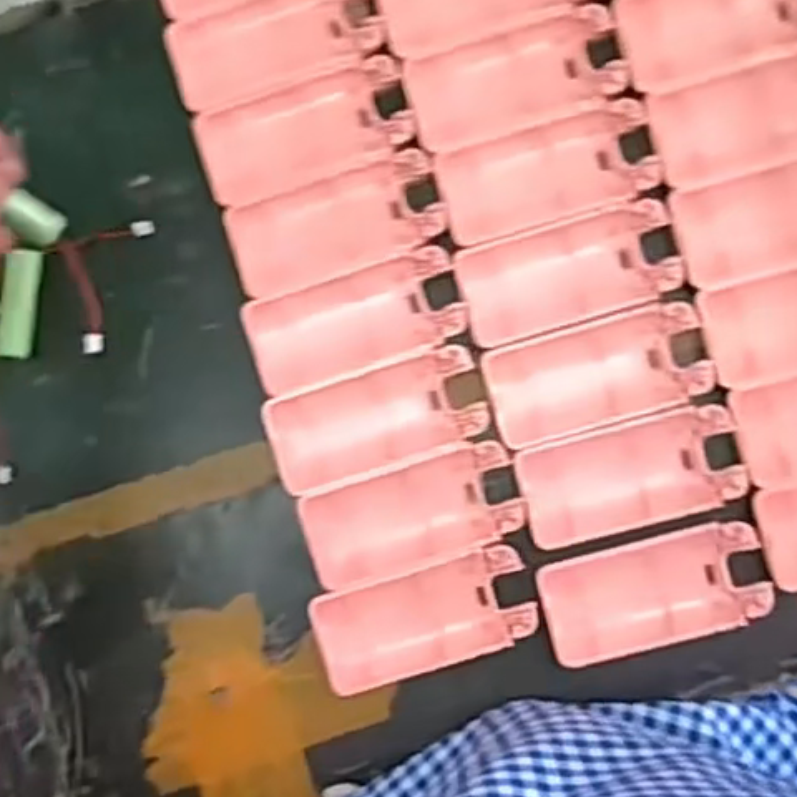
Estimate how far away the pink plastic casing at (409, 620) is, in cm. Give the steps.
Edge pixels: (322, 663), (533, 604)
Physical size: about 9.5 cm
Size in pixels = sqrt((533 - 322)^2 + (663 - 604)^2) = 219 px
Focal length: about 1020 px
Distance = focal length * physical size / size in pixels = 1020 * 9.5 / 219 = 44.2 cm
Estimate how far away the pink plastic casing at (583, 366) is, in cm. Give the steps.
Edge pixels: (490, 405), (703, 344)
Physical size: about 9.8 cm
Size in pixels = sqrt((703 - 490)^2 + (405 - 344)^2) = 222 px
Distance = focal length * physical size / size in pixels = 1020 * 9.8 / 222 = 45.0 cm
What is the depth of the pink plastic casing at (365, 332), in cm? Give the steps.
Edge pixels: (252, 355), (454, 291)
Physical size: about 9.4 cm
Size in pixels = sqrt((454 - 252)^2 + (355 - 291)^2) = 212 px
Distance = focal length * physical size / size in pixels = 1020 * 9.4 / 212 = 45.2 cm
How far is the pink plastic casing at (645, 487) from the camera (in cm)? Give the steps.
Edge pixels: (526, 521), (740, 464)
Physical size: about 9.4 cm
Size in pixels = sqrt((740 - 526)^2 + (521 - 464)^2) = 221 px
Distance = focal length * physical size / size in pixels = 1020 * 9.4 / 221 = 43.4 cm
